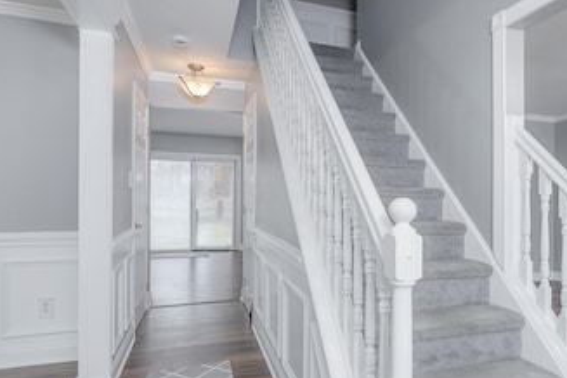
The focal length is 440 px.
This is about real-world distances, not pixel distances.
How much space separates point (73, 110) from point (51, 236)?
0.90 meters

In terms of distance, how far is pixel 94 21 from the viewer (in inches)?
108

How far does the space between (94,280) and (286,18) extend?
193 centimetres

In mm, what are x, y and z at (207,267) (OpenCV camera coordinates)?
(-1202, 1359, 7547)

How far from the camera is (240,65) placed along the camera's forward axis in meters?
4.41

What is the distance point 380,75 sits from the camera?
12.1 feet

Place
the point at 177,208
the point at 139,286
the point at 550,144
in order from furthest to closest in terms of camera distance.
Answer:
1. the point at 177,208
2. the point at 550,144
3. the point at 139,286

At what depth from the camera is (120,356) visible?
3.07 meters

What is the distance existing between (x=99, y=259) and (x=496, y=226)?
2217 millimetres

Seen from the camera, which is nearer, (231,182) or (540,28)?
(540,28)

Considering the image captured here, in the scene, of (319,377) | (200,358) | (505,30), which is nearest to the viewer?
(319,377)

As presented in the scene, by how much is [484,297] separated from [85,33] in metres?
2.64

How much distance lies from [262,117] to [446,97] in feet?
5.15

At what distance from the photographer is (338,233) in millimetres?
1680

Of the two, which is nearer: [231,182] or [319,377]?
[319,377]

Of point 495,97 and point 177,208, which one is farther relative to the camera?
point 177,208

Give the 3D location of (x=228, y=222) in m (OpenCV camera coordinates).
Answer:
(-1.15, 0.82, 10.21)

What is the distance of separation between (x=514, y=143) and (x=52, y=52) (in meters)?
3.10

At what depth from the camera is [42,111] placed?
3.43 metres

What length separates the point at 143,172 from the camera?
4664 mm

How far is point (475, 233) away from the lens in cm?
228

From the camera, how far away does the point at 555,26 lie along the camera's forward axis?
9.74ft

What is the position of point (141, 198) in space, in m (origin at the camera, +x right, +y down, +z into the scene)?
(-1.32, 0.13, 4.56)
